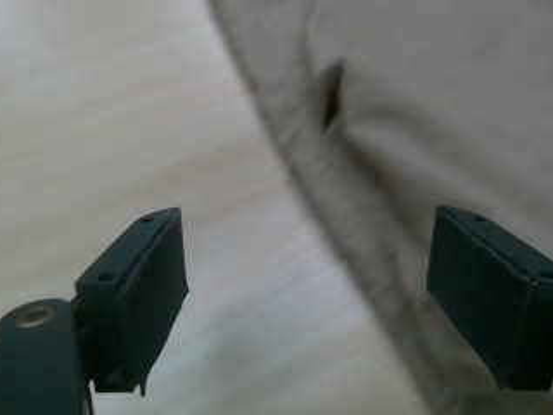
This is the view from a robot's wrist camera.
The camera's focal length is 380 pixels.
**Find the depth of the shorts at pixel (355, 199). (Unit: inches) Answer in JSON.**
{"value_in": 6.2}

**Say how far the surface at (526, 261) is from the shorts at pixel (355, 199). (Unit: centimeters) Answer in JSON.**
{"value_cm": 8.9}

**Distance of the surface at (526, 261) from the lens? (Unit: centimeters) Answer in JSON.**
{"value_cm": 7.0}

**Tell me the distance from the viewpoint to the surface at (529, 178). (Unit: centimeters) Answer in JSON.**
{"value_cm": 16.4}

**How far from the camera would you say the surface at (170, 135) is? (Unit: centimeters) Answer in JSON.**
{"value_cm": 17.6}

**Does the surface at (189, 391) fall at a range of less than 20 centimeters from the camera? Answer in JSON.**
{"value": true}

